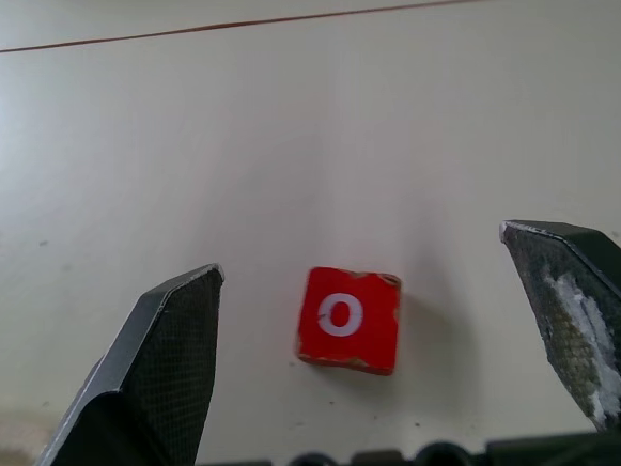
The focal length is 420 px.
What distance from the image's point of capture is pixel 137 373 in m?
0.063

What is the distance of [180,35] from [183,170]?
8.5 centimetres

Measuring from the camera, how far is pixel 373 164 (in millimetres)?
168

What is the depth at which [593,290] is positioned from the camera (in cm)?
6.8

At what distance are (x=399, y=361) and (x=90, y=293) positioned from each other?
0.108 m

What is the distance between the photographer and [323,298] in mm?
123

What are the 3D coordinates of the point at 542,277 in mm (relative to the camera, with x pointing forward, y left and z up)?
(85, -47, -9)

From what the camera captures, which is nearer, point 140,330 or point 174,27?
point 140,330

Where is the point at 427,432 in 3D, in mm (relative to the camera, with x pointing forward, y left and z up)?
(120, -33, -57)

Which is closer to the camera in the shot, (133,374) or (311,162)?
(133,374)

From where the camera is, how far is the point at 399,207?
0.519 feet

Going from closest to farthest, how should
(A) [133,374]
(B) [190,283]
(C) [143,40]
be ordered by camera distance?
1. (A) [133,374]
2. (B) [190,283]
3. (C) [143,40]

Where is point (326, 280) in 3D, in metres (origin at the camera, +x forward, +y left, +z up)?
(0.125, -0.005, -0.014)

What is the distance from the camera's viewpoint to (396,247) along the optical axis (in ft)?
0.491

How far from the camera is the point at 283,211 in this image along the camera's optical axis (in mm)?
159

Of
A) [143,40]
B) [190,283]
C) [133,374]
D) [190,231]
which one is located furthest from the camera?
[143,40]

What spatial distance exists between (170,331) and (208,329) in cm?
1.8

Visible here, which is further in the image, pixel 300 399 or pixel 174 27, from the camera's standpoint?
pixel 174 27

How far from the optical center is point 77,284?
5.83 inches

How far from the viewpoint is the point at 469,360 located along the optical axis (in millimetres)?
129

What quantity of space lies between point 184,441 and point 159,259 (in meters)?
0.089

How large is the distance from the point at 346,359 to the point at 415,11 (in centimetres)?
18.0

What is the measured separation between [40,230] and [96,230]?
0.024 m
